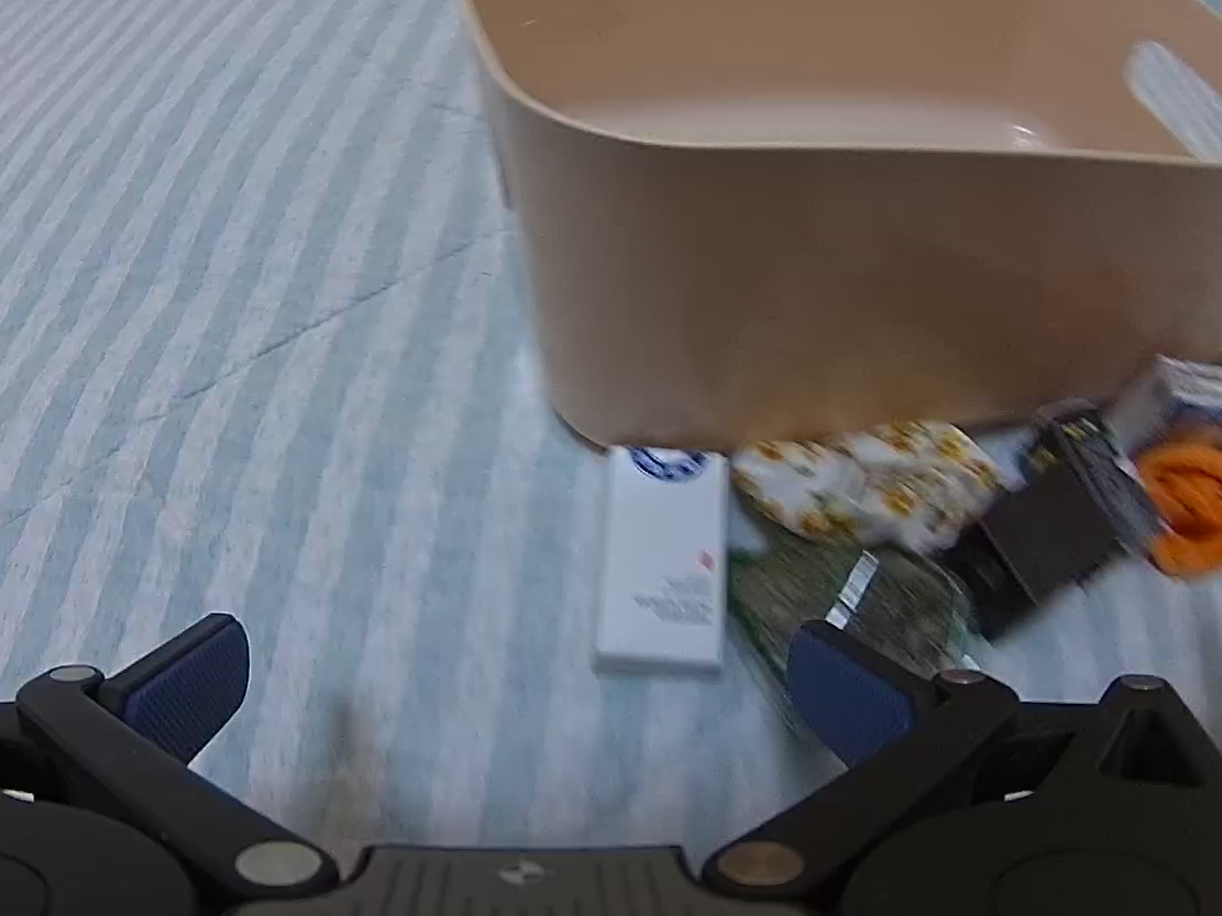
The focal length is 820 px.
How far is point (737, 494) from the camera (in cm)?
22.7
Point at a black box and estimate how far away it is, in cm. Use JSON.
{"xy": [1049, 536], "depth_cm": 18.7}
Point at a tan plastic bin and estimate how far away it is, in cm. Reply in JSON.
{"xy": [884, 272], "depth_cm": 16.7}
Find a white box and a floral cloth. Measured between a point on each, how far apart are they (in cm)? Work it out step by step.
White box: at (664, 563), depth ≈ 20.3 cm
Floral cloth: at (862, 475), depth ≈ 19.0 cm
Offset across the image ≈ 5.3 cm
Depth offset = 20.3 − 19.0 = 1.3 cm
Total distance = √(offset across the image² + depth offset²) = √(5.3² + 1.3²) = 5.5 cm
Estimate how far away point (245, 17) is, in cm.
40.5
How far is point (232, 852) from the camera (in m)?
0.06
